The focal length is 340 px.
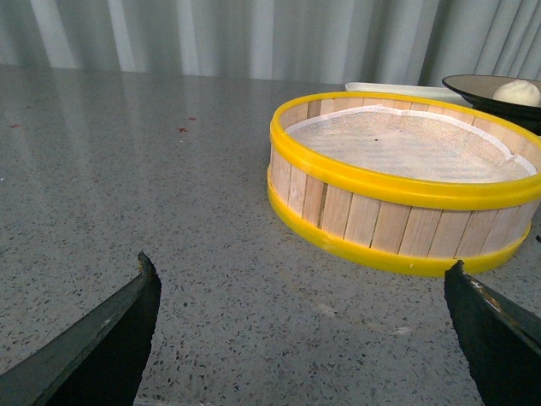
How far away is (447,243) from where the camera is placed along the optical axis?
0.688 feet

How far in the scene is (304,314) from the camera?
190 millimetres

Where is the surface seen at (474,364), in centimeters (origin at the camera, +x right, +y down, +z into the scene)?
(5.3, 4.2, 8.6)

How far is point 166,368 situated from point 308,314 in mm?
79

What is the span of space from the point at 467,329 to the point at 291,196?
171 mm

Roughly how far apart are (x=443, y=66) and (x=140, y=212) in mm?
699

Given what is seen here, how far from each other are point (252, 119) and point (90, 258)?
0.322m

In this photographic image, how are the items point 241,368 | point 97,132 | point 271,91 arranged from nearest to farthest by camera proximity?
1. point 241,368
2. point 97,132
3. point 271,91

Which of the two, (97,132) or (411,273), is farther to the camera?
(97,132)

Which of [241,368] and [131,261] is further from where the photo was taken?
[131,261]

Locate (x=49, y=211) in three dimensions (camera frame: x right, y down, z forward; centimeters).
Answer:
(-17.5, 0.7, 26.6)

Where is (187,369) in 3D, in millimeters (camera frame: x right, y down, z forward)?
(-39, 79, 158)

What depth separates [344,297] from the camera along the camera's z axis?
7.98 inches

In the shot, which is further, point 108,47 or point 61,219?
point 108,47

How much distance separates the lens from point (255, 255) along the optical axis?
0.232 metres

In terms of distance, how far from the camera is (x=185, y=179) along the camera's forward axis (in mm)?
322

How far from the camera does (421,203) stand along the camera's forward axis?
195 mm

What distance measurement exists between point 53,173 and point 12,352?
206 mm

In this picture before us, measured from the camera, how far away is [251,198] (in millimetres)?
297

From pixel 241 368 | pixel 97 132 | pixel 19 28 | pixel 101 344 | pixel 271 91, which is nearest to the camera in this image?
pixel 101 344

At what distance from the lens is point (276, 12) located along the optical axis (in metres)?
0.665

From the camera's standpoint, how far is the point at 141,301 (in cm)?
8.4

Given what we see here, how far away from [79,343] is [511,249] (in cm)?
26.0
